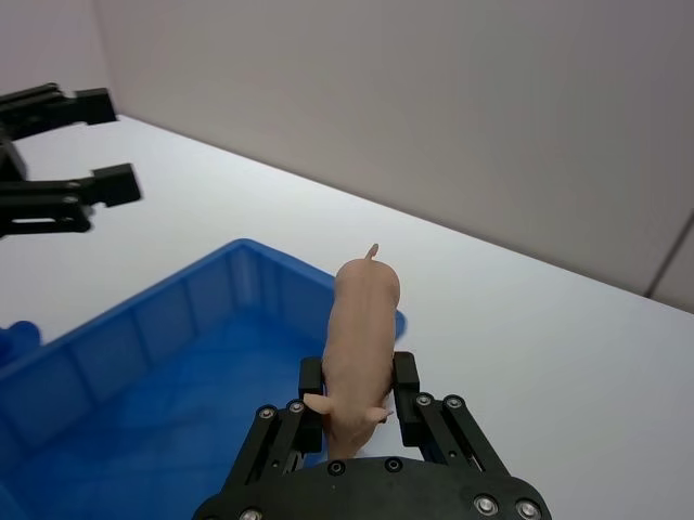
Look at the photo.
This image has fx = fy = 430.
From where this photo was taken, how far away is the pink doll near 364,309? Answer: 0.167m
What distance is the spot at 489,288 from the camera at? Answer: 0.455m
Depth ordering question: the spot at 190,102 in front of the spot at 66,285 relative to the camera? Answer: no
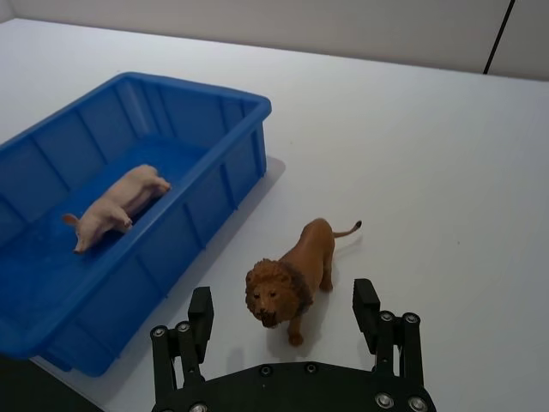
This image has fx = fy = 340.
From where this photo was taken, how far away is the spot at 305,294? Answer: 0.172m
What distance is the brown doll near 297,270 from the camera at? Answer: 0.175m
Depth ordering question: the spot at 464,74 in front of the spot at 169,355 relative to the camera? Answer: no
